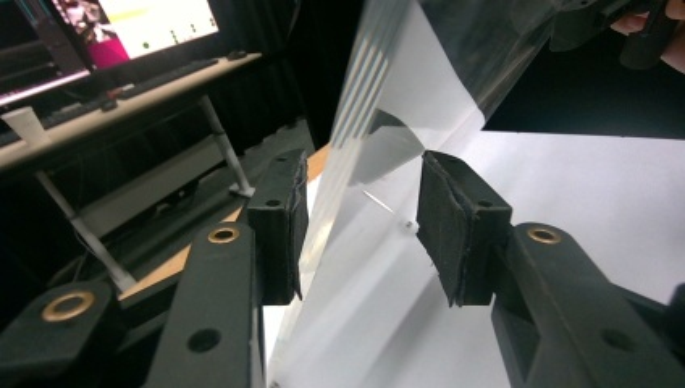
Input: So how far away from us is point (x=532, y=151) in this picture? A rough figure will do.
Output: About 49 centimeters
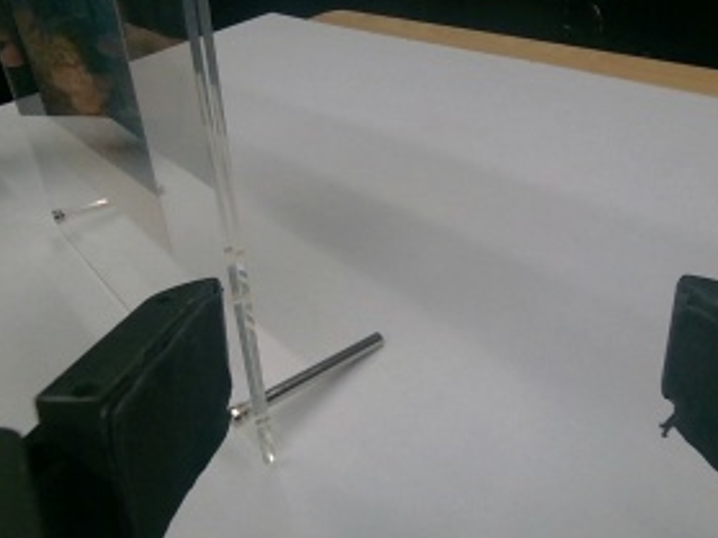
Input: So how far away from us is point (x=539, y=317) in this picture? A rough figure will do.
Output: About 23 centimeters
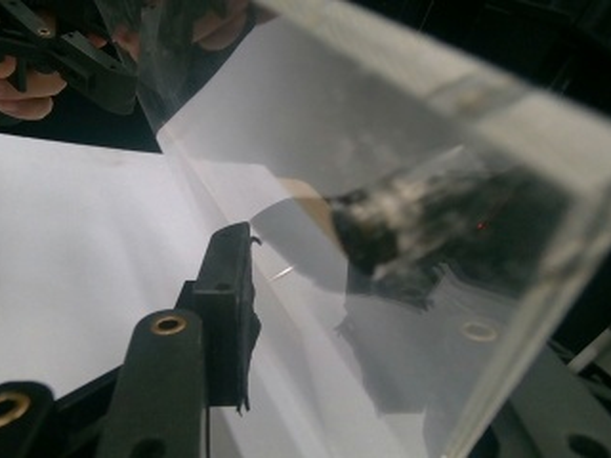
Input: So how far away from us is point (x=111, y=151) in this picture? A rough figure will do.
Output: About 55 centimeters
